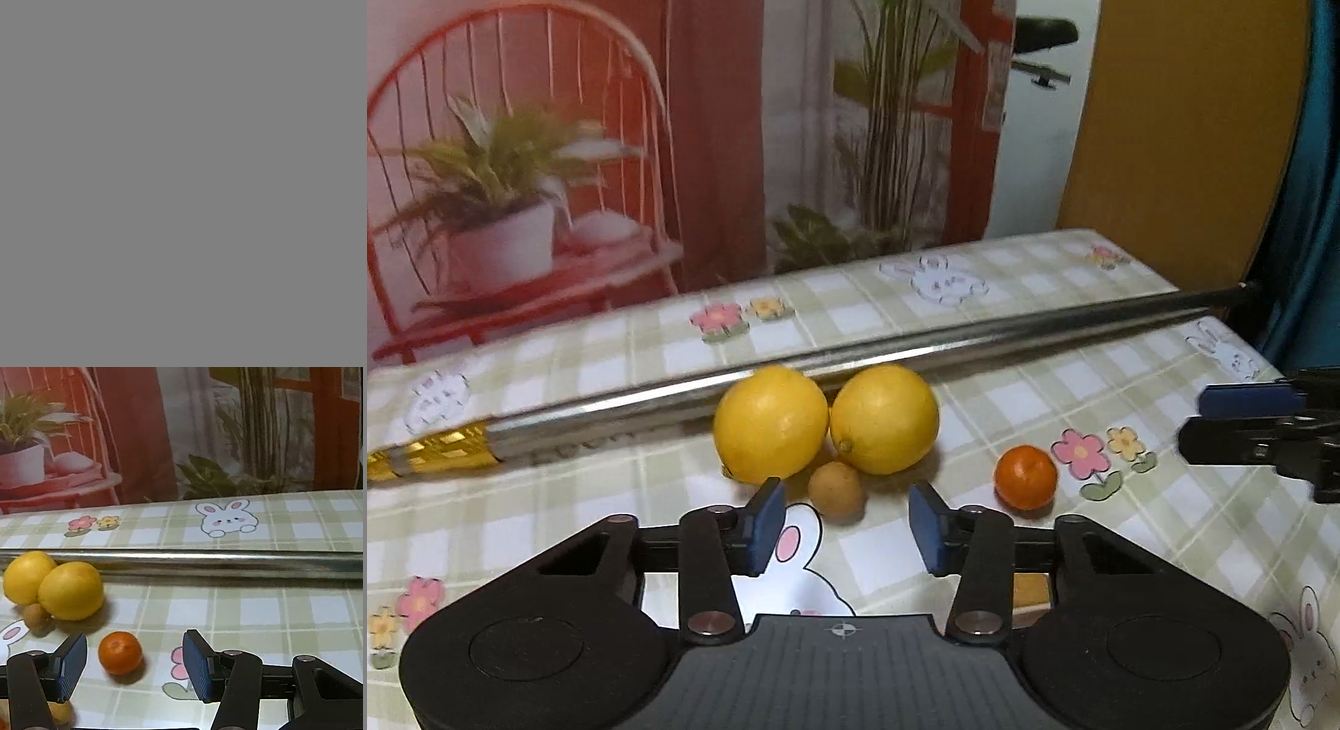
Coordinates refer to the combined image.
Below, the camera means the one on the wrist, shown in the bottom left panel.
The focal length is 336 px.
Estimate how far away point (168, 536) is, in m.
0.401
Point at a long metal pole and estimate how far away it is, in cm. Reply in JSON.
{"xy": [239, 560], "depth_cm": 30.1}
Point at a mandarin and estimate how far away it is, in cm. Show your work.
Location: (120, 653)
Edges: (100, 663), (140, 643)
Size in the image = sqrt((140 - 100)^2 + (663 - 643)^2) = 45 px
True size: about 3.5 cm
Depth = focal length * true size / size in the image = 336 * 3.5 / 45 = 26.1 cm
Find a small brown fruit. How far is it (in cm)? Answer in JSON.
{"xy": [36, 618], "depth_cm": 30.7}
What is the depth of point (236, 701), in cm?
6.9
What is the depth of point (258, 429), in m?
0.558
